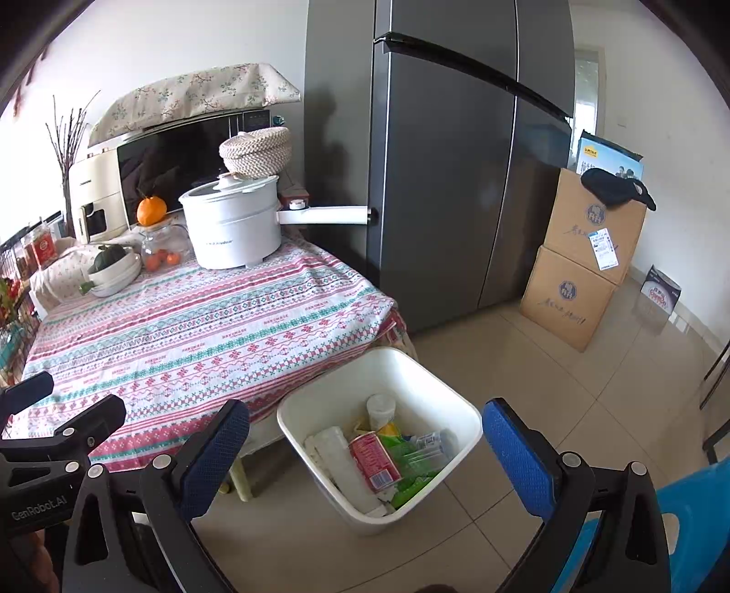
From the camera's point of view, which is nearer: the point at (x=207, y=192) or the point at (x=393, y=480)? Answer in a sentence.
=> Measured from the camera, the closer of the point at (x=207, y=192) and the point at (x=393, y=480) is the point at (x=393, y=480).
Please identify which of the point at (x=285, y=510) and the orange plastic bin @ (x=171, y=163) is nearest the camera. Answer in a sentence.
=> I can't tell, because I don't see any orange plastic bin.
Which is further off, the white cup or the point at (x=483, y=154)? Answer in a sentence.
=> Comparing the point at (x=483, y=154) and the white cup, the more distant object is the point at (x=483, y=154).
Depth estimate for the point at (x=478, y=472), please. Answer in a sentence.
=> In camera coordinates, the point at (x=478, y=472) has a depth of 21.0 in.
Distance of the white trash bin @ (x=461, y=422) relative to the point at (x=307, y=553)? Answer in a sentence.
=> The distance from the point at (x=307, y=553) to the white trash bin @ (x=461, y=422) is 15.1 in.
